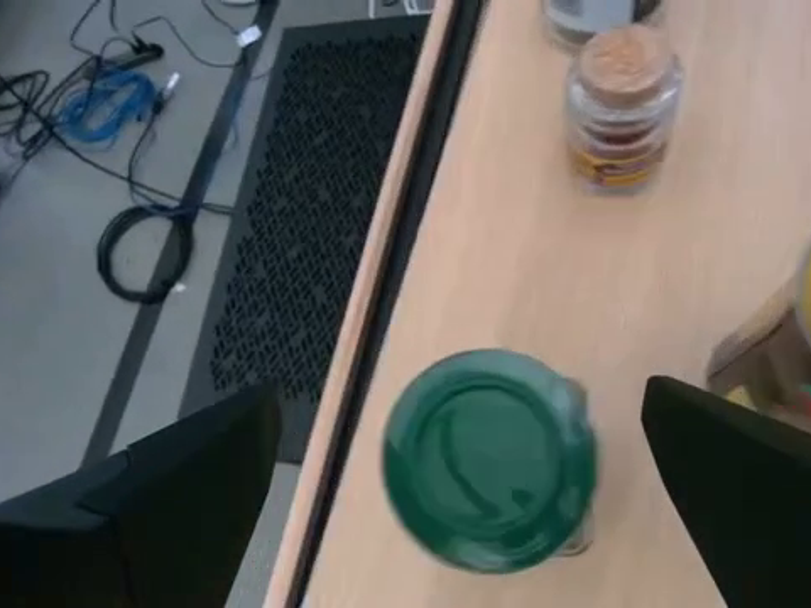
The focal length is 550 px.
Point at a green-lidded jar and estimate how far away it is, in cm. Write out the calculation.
Location: (492, 456)
Edges: (489, 350), (489, 573)
Size in the image = 573 - 350 = 223 px
Physical size ~ 4.3 cm
Distance = focal length * physical size / size in the image = 550 * 4.3 / 223 = 10.6 cm
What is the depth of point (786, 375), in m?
0.133
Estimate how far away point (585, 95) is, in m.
0.193
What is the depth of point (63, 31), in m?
1.916
